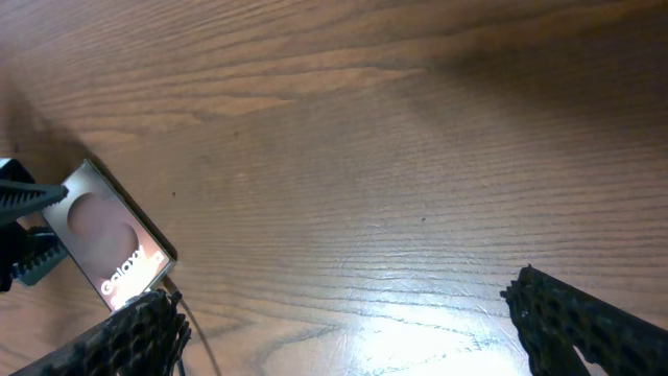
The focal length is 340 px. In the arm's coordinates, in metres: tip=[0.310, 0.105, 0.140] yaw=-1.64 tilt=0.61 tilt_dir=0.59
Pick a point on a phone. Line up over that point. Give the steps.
Phone: at (123, 260)
Spot straight below the gripper: (418, 246)
Gap right in the picture ≈ -0.288 m
Gap up in the picture ≈ -0.030 m
Picture right, in the arm's axes = (cos(yaw), sin(yaw)) = (cos(-1.64), sin(-1.64)) = (-0.069, -0.998)
Picture up, in the arm's axes = (-sin(yaw), cos(yaw)) = (0.998, -0.069)
Move = gap right × picture right + gap up × picture up = -0.288 × (-0.069, -0.998) + (-0.030) × (0.998, -0.069) = (-0.010, 0.289) m
New position = tip + move = (0.310, 0.105) + (-0.010, 0.289) = (0.300, 0.394) m
Length of the move = √((-0.010)² + 0.289²) = 0.289 m
Lined up to begin with (within 0.02 m)? 0.289 ≥ 0.02, so no
